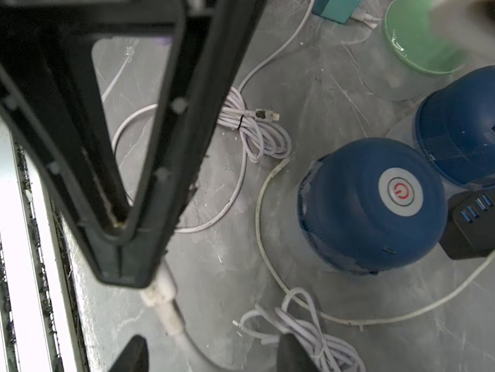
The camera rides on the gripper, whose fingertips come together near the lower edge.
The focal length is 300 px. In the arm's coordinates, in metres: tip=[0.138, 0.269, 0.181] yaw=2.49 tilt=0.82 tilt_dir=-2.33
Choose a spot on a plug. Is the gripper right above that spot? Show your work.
Plug: pixel (163, 293)
Going straight down, the gripper lands at: (182, 316)
Error right in the image ≈ -0.014 m
Error up in the image ≈ 0.016 m
Image right, in the arm's axes = (cos(yaw), sin(yaw)) = (cos(2.49), sin(2.49)) = (-0.795, 0.606)
Image up, in the arm's axes = (-sin(yaw), cos(yaw)) = (-0.606, -0.795)
Move = error right × image right + error up × image up = -0.014 × (-0.795, 0.606) + 0.016 × (-0.606, -0.795) = (0.001, -0.021) m
Goal = tip + move = (0.138, 0.269) + (0.001, -0.021) = (0.139, 0.248) m
Distance to move = √(0.001² + (-0.021)²) = 0.021 m
Lined up (within 0.02 m)? 0.021 ≥ 0.02, so no
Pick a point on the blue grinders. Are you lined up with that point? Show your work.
Blue grinders: pixel (373, 206)
Going straight down, the gripper lands at: (182, 316)
Error right in the image ≈ 0.109 m
Error up in the image ≈ 0.064 m
Image right, in the arm's axes = (cos(yaw), sin(yaw)) = (cos(2.49), sin(2.49)) = (-0.795, 0.606)
Image up, in the arm's axes = (-sin(yaw), cos(yaw)) = (-0.606, -0.795)
Move = error right × image right + error up × image up = 0.109 × (-0.795, 0.606) + 0.064 × (-0.606, -0.795) = (-0.125, 0.015) m
Goal = tip + move = (0.138, 0.269) + (-0.125, 0.015) = (0.013, 0.284) m
Distance to move = √((-0.125)² + 0.015²) = 0.126 m
Lined up (within 0.02 m)? 0.126 ≥ 0.02, so no
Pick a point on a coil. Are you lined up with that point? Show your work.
Coil: pixel (311, 333)
Going straight down, the gripper lands at: (182, 316)
Error right in the image ≈ 0.116 m
Error up in the image ≈ -0.012 m
Image right, in the arm's axes = (cos(yaw), sin(yaw)) = (cos(2.49), sin(2.49)) = (-0.795, 0.606)
Image up, in the arm's axes = (-sin(yaw), cos(yaw)) = (-0.606, -0.795)
Move = error right × image right + error up × image up = 0.116 × (-0.795, 0.606) + (-0.012) × (-0.606, -0.795) = (-0.085, 0.080) m
Goal = tip + move = (0.138, 0.269) + (-0.085, 0.080) = (0.053, 0.349) m
Distance to move = √((-0.085)² + 0.080²) = 0.117 m
Lined up (within 0.02 m)? 0.117 ≥ 0.02, so no
